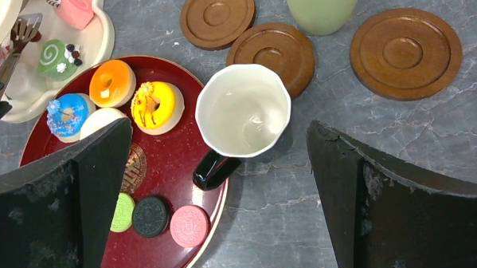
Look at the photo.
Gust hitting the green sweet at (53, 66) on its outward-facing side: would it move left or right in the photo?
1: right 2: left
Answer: 1
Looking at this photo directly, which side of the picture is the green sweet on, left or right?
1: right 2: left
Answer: 2
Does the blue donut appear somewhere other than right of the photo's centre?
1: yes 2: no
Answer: 1
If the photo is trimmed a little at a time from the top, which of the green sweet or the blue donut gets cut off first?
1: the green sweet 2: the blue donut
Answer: 1
